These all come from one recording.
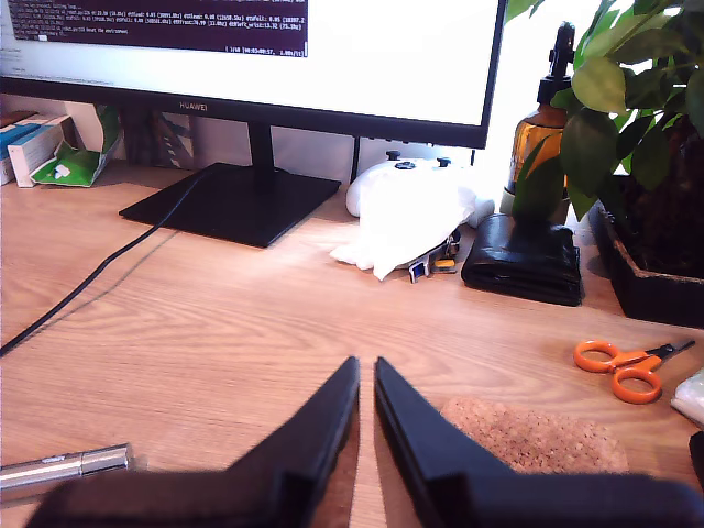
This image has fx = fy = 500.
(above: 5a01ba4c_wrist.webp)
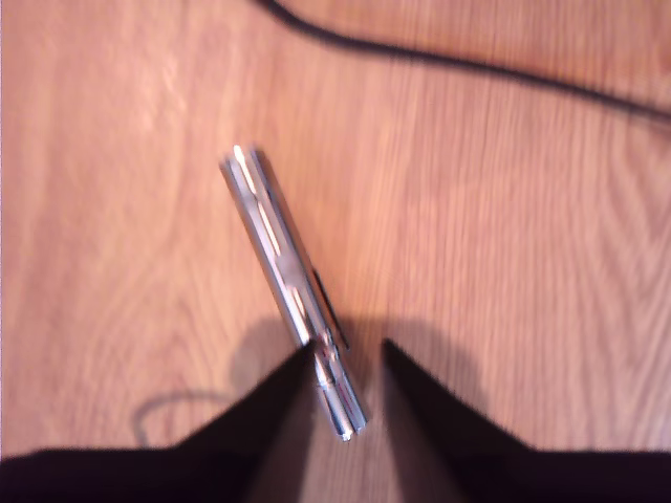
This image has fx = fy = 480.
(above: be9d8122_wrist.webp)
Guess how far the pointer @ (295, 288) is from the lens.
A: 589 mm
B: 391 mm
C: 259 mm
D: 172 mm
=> D: 172 mm
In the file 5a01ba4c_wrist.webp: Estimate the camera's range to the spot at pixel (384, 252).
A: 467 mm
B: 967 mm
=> A: 467 mm
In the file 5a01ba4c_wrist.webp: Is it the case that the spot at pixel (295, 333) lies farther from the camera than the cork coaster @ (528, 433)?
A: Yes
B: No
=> A: Yes
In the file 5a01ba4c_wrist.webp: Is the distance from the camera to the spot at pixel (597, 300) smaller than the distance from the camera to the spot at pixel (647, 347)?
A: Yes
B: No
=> B: No
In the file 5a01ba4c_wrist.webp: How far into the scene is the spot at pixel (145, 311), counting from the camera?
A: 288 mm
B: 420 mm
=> B: 420 mm
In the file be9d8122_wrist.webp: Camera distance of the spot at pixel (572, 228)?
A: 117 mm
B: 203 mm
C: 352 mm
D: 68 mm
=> B: 203 mm
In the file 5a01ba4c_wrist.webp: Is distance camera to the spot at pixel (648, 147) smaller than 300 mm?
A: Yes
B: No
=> B: No
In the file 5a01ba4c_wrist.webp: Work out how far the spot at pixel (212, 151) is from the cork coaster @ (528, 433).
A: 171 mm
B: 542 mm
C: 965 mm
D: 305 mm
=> B: 542 mm
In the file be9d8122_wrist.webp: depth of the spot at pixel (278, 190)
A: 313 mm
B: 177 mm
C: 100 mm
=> B: 177 mm
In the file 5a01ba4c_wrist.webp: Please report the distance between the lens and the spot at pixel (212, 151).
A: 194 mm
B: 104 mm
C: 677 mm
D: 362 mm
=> C: 677 mm
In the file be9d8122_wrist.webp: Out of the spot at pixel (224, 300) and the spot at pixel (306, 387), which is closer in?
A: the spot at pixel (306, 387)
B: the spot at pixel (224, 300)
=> A: the spot at pixel (306, 387)
